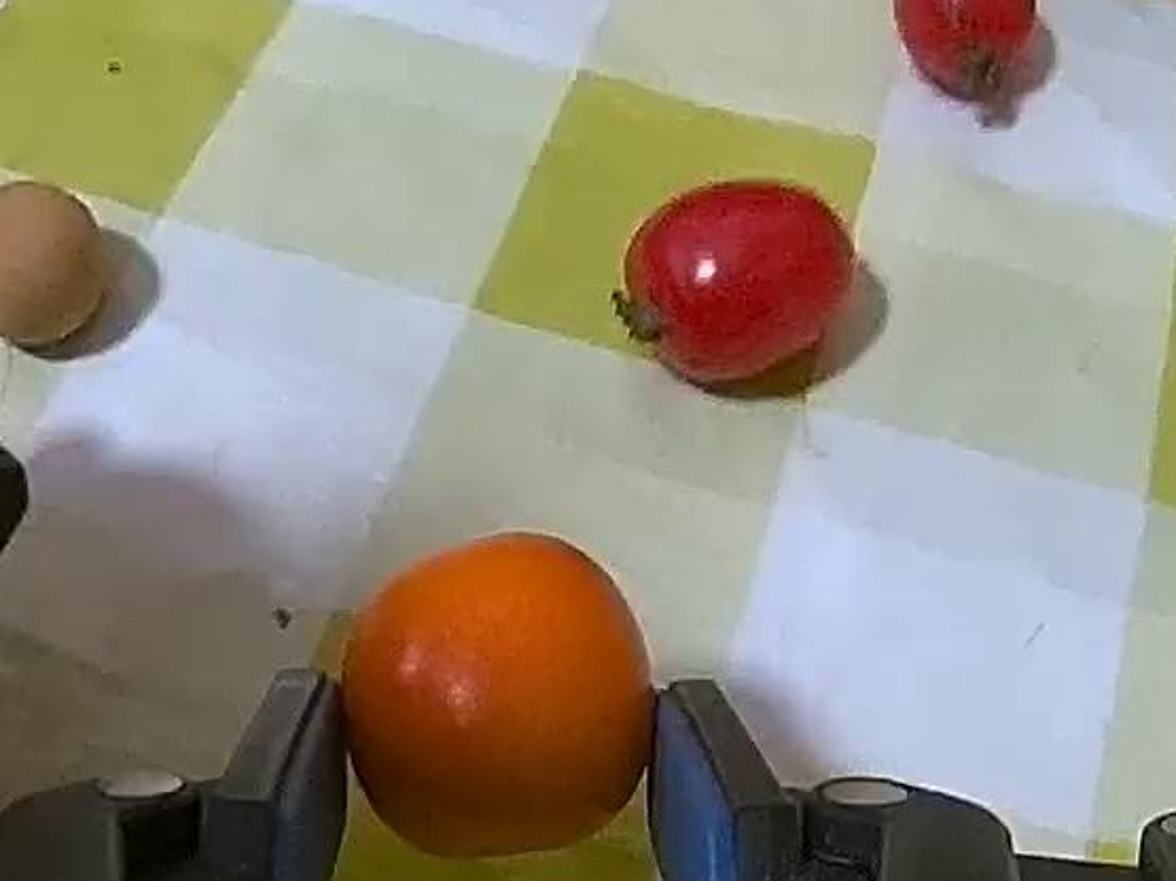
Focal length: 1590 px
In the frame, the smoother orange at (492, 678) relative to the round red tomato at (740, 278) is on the left.
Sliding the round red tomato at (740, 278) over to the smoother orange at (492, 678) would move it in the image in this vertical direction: down.
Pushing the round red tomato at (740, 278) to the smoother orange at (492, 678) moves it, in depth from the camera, closer
